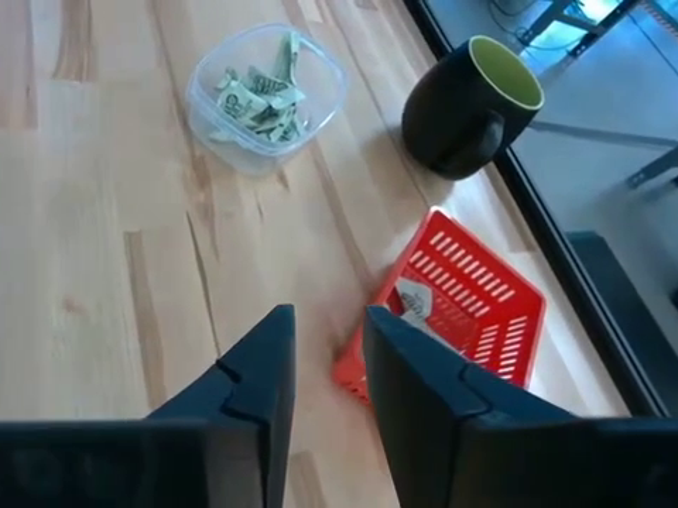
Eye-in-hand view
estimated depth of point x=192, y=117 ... 13 inches
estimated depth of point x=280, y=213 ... 14 inches
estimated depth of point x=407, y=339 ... 4 inches
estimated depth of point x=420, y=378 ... 3 inches
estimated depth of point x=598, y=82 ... 134 inches
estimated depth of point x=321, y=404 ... 11 inches
